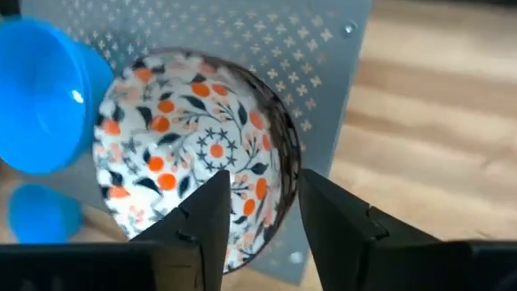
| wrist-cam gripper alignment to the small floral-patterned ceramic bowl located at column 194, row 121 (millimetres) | 38 to the left and 2 up |
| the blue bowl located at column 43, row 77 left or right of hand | left |
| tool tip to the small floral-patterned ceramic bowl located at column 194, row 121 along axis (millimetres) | 68 |
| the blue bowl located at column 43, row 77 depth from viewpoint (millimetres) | 265 |
